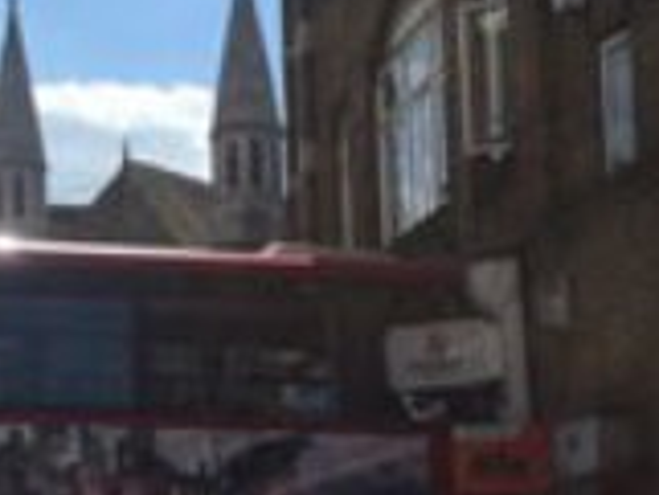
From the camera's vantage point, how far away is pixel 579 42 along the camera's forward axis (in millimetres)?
17426

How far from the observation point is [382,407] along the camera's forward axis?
1685 centimetres

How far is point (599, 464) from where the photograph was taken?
16.2 metres

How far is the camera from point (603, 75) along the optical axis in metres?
17.0

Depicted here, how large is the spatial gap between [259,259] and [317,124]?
10251 mm

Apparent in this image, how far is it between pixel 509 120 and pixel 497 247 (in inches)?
40.1

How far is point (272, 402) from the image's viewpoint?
54.0ft

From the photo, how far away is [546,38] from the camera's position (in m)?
18.0

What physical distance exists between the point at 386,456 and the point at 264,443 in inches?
33.0

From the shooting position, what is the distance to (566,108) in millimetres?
17788

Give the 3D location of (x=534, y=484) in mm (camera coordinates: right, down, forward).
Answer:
(1182, 1386, 15841)

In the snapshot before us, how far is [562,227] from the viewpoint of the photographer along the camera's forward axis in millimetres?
17635

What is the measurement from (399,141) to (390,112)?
1.58 feet

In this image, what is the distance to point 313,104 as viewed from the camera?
2683 centimetres

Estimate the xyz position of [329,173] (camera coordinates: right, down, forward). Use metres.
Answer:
(-0.01, -0.72, 26.47)

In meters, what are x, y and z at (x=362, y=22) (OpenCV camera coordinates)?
(0.28, -2.02, 24.28)
